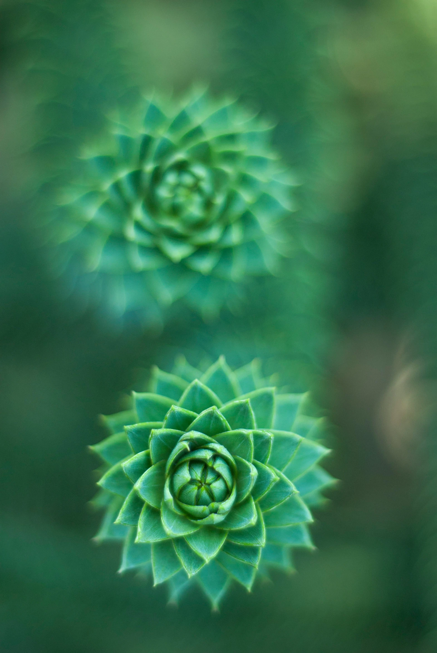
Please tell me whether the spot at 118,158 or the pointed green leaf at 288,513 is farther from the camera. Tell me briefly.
The spot at 118,158 is farther.

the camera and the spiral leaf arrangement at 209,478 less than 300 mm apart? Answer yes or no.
Yes.

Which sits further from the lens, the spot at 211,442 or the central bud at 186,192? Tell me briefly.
I think the central bud at 186,192.

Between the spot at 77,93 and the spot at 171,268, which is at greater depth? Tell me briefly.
the spot at 77,93

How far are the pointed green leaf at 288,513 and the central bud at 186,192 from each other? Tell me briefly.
About 101 mm apart.

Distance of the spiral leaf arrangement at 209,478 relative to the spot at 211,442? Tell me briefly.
Roughly 9 mm in a straight line.

